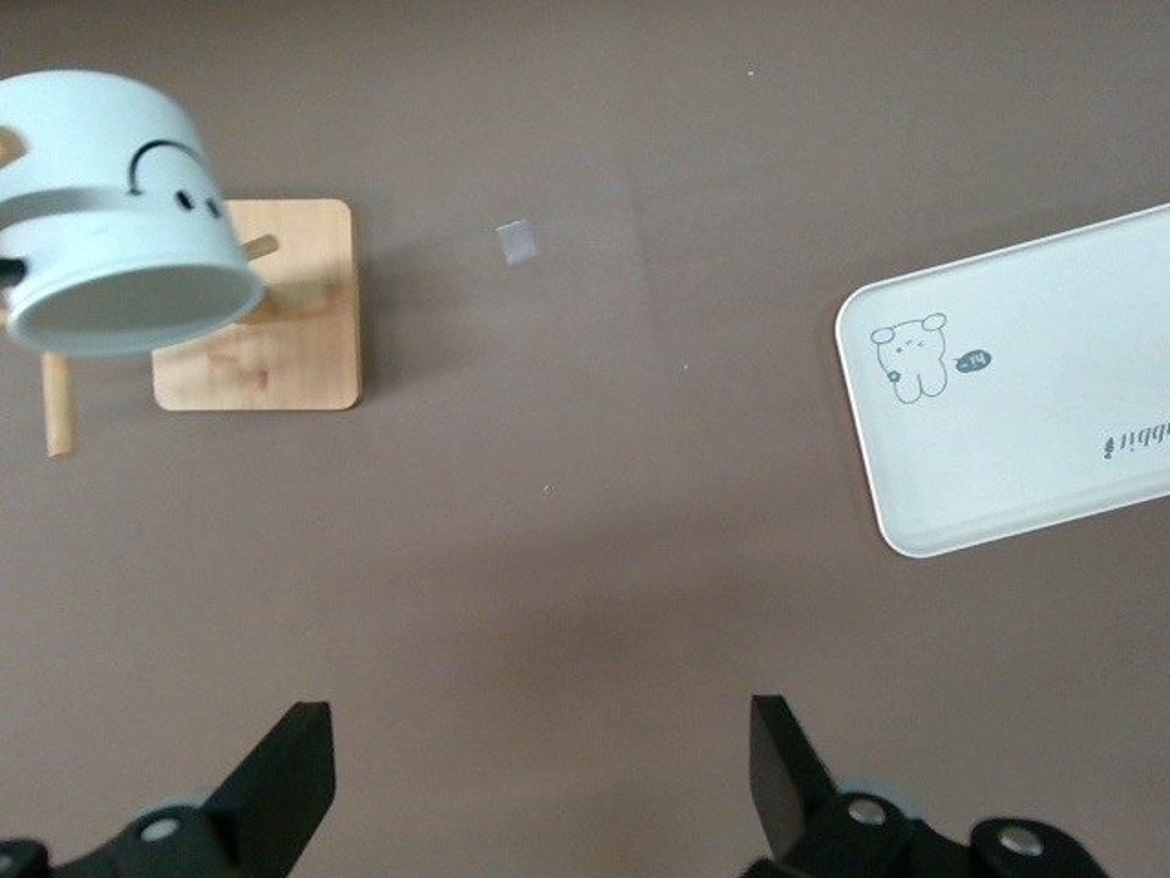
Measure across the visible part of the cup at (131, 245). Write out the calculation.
Real size ≈ 12.3 cm
Opposite edges: (131, 79), (131, 353)
Size in the image = 353 - 79 = 274 px
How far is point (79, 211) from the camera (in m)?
0.27
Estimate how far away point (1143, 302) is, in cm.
54.1
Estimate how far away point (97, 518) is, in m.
0.57
